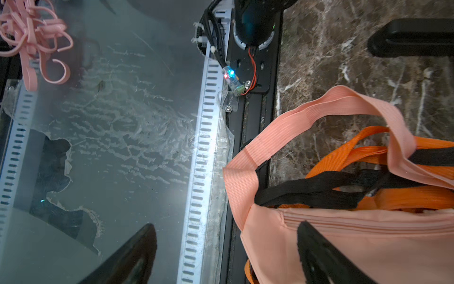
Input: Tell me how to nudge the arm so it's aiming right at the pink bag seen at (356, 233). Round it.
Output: Just 0.15 metres to the right and 0.09 metres down.
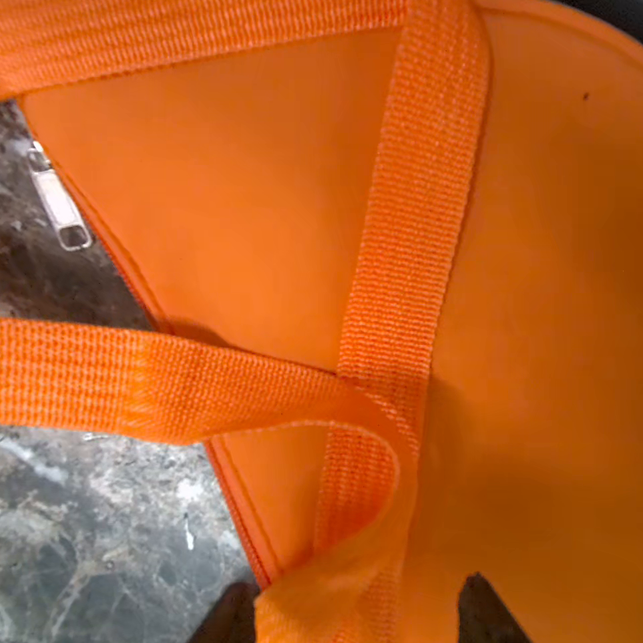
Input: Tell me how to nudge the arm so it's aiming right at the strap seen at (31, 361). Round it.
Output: Just 0.07 metres to the left and 0.04 metres up.
